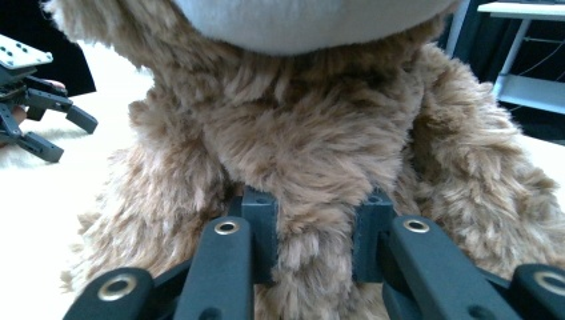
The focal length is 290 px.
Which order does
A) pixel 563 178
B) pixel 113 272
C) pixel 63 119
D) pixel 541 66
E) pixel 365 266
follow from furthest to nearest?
pixel 541 66, pixel 63 119, pixel 563 178, pixel 365 266, pixel 113 272

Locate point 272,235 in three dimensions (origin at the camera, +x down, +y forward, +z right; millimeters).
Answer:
(20, 77, -3)

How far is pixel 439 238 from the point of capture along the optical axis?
6.5 cm

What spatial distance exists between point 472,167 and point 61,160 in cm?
42.9

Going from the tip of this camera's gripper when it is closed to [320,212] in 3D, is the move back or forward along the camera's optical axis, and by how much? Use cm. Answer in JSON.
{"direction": "back", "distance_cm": 3.3}

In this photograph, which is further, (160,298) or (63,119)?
(63,119)

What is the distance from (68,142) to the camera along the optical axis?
399 mm

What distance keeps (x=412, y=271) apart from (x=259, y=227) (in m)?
0.04

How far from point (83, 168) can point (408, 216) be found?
0.38 meters

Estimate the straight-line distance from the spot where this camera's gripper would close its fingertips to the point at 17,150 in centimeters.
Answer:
44.5

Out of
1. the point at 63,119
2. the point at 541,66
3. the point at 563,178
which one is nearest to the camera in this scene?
the point at 563,178

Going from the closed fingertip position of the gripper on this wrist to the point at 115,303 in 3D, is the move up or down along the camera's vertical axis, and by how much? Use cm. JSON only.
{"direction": "down", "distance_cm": 1.9}

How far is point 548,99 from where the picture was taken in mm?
1584

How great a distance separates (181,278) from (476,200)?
92 mm

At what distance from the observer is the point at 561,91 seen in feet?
5.10

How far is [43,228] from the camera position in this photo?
0.26 m

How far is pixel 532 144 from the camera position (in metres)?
0.40

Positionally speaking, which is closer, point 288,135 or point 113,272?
point 113,272

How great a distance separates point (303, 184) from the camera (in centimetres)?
8.2

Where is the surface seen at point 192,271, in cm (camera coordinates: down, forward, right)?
(2.2, 5.6, -1.7)

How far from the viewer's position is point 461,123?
0.345 ft

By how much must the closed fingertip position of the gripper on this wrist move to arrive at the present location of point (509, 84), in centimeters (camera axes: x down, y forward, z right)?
(-42.9, 150.6, 127.4)

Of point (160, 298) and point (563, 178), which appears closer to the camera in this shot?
point (160, 298)

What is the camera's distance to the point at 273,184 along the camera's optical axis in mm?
82

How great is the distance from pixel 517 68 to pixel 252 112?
2074 millimetres

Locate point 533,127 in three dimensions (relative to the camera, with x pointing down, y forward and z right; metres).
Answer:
(-0.205, 1.821, 1.595)
